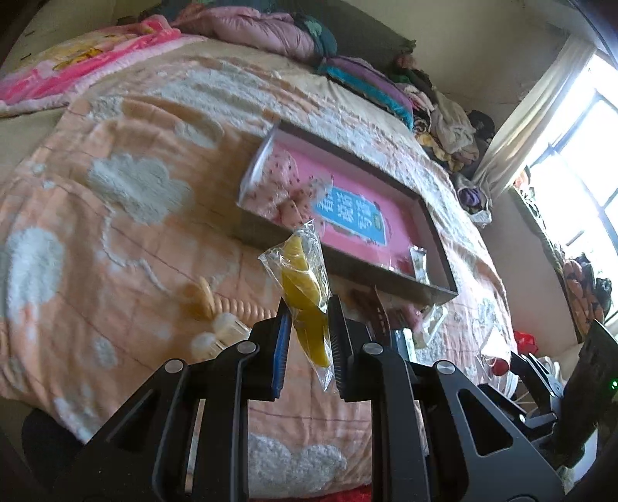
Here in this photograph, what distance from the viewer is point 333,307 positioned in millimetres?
106

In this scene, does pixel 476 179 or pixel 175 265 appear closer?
pixel 175 265

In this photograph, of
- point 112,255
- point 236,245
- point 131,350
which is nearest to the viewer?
point 131,350

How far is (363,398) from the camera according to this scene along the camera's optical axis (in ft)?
0.212

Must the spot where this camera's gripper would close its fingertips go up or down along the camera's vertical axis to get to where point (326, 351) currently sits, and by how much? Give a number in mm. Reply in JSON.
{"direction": "down", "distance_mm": 20}

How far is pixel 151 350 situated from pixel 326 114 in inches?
24.62

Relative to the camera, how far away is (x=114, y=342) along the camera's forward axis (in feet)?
0.388

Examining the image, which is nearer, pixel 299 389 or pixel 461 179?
pixel 299 389

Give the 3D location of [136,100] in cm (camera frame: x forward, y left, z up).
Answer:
(24.4, 26.6, 22.6)

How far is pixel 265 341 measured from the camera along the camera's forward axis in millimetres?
83

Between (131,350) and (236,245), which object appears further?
(236,245)

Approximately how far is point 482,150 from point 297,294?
218.0cm

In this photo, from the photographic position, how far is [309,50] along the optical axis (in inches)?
37.42

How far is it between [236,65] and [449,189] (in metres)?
0.831

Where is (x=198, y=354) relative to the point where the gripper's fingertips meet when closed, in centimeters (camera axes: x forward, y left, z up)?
(0.4, 7.2, -3.7)

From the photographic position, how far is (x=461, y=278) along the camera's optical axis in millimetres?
386

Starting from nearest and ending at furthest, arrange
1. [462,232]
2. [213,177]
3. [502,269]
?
[213,177] < [462,232] < [502,269]

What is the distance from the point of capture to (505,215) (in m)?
1.404

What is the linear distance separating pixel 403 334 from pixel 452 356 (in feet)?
0.461

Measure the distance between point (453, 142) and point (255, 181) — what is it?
1814 mm

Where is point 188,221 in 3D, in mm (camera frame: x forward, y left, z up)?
(201, 111, 23)

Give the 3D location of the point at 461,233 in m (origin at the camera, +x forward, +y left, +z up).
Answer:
(0.533, -0.402, 0.034)

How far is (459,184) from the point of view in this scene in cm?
143.1

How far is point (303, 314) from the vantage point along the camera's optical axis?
0.109m

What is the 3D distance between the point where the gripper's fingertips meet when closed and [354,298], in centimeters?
12.4

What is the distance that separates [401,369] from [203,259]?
6.86 inches

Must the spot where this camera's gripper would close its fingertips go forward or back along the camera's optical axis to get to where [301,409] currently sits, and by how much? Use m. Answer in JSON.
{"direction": "forward", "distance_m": 0.029}
